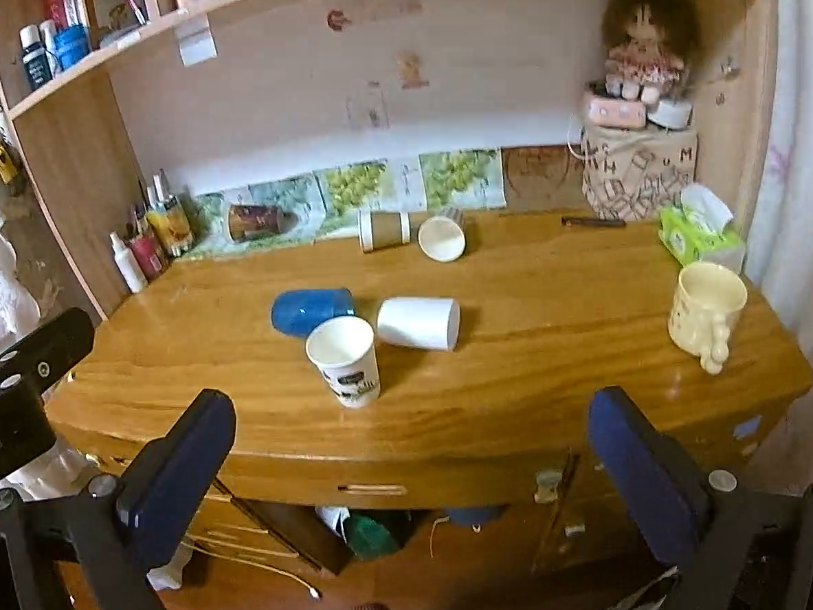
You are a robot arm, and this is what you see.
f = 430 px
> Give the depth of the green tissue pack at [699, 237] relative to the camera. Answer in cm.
50.0 cm.
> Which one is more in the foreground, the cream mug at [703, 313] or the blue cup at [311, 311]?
The cream mug.
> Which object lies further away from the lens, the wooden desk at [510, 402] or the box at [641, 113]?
The box.
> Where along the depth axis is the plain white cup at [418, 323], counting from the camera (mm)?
488 mm.
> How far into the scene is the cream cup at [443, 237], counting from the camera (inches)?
25.7 in.
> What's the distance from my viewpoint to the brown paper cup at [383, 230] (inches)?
27.1 in.
